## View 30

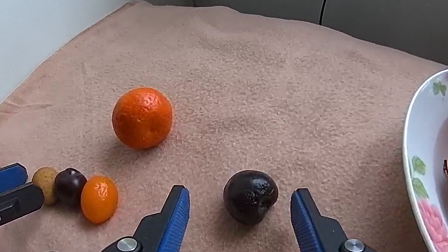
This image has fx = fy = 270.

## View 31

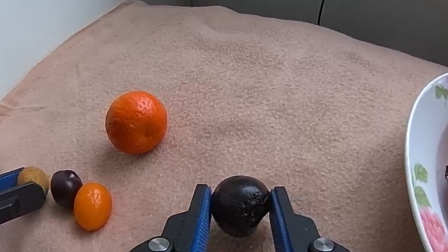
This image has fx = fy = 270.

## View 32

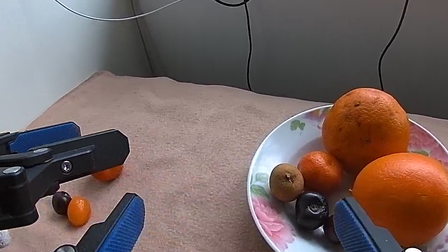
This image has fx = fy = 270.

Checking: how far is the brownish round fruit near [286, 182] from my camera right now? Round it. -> 18cm
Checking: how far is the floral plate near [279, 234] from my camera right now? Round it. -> 16cm
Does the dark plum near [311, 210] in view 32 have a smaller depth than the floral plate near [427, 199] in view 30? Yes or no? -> no
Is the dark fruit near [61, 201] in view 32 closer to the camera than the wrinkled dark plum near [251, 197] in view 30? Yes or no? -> no
